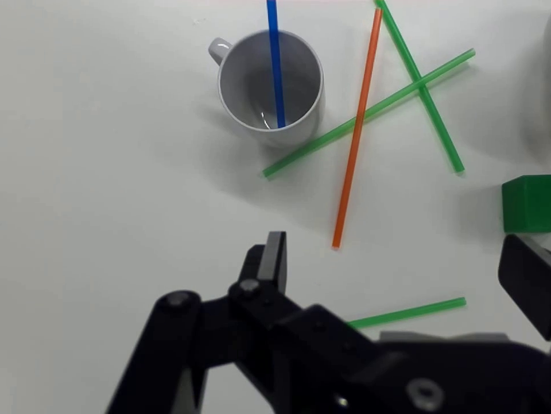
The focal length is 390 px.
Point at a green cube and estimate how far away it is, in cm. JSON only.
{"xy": [543, 203], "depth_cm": 34.5}
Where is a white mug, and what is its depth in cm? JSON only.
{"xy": [297, 135], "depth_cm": 36.6}
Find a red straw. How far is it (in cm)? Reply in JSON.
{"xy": [353, 149], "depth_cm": 41.7}
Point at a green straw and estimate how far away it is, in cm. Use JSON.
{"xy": [394, 99], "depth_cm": 41.5}
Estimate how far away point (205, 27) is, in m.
0.453
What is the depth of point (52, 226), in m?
0.451
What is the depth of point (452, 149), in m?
0.404
